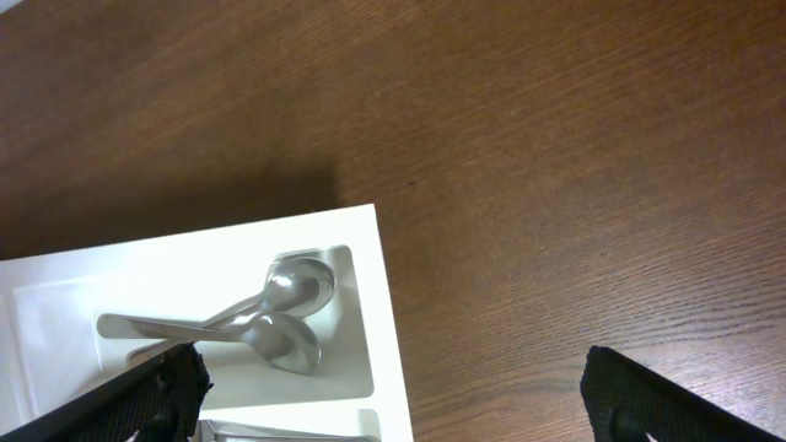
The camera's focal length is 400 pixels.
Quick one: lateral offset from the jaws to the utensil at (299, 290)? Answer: left 2.5 in
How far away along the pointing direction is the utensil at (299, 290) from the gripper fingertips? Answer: 6.1 in
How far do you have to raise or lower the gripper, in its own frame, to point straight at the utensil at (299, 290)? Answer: down 3.4 in
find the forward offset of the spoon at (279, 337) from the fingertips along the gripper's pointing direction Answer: 5.7 in
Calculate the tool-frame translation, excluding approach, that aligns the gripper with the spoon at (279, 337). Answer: left 3.0 in and down 4.6 in
